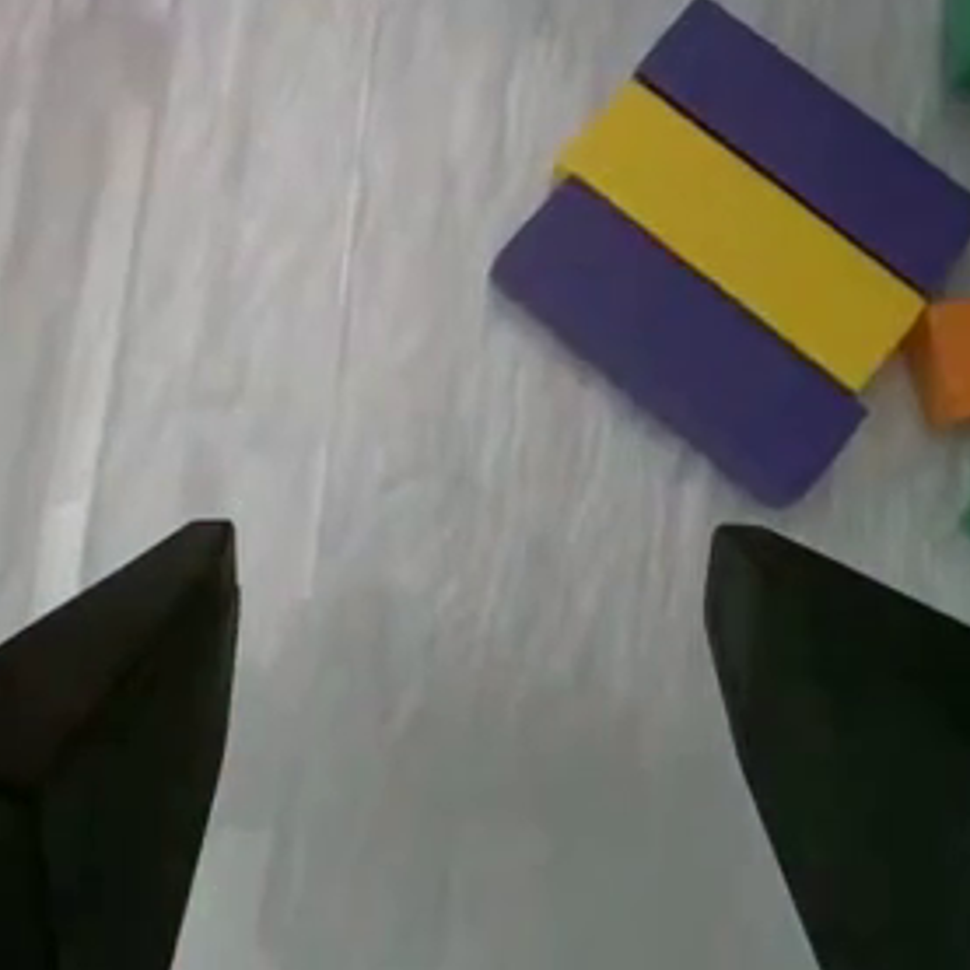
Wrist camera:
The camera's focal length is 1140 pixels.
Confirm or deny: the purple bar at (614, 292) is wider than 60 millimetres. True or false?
False

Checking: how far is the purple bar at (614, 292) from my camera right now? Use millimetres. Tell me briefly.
Close to 228 millimetres.

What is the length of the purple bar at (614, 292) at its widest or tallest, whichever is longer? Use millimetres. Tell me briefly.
75 millimetres, roughly.

